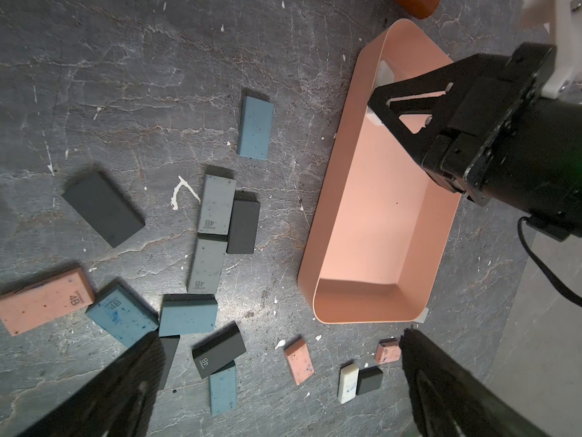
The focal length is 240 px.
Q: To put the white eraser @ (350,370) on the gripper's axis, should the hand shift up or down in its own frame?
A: down
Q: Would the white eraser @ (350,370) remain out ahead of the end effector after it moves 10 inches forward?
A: nope
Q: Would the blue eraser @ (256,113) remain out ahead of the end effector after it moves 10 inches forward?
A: nope
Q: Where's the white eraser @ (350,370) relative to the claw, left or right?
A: right
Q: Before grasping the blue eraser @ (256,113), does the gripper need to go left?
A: yep
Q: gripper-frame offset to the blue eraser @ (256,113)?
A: 0.8 inches left, 2.5 inches up, 5.8 inches forward
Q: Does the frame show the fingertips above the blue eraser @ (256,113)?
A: nope
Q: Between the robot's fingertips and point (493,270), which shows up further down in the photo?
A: the robot's fingertips
